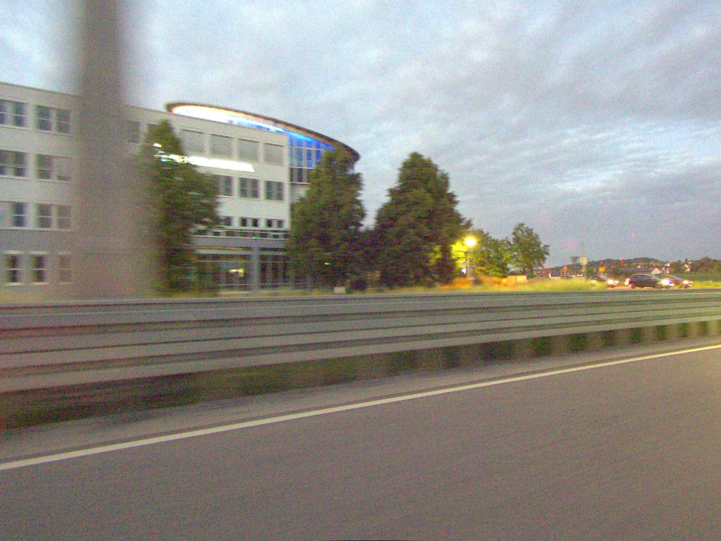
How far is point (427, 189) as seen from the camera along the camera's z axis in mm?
38548

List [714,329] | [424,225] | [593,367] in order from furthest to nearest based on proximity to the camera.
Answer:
[424,225] → [714,329] → [593,367]

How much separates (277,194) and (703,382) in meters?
42.5

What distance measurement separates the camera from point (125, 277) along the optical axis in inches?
203

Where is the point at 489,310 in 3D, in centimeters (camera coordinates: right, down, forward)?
(200, 60, 682)

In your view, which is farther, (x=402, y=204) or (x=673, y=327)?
(x=402, y=204)

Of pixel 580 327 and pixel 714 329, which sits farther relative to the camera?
pixel 714 329

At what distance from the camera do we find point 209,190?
26.4m

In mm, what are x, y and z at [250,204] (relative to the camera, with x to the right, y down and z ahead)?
(-10671, -6220, 43720)

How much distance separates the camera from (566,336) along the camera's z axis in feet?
27.7

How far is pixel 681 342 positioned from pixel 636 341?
0.95 meters

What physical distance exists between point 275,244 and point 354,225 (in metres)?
8.33

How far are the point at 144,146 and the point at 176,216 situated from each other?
2212 cm

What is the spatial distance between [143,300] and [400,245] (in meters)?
31.0

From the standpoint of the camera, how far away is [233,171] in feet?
141

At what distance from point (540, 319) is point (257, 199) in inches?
1567

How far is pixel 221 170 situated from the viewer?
42334 millimetres

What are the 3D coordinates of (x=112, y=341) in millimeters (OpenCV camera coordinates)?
(-2333, 636, 4257)

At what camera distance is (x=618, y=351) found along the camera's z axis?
330 inches

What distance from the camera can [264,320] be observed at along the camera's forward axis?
5056 mm

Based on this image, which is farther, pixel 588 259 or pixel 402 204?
pixel 588 259

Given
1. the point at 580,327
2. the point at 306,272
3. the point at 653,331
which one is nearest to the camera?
the point at 580,327

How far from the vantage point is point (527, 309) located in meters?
7.27
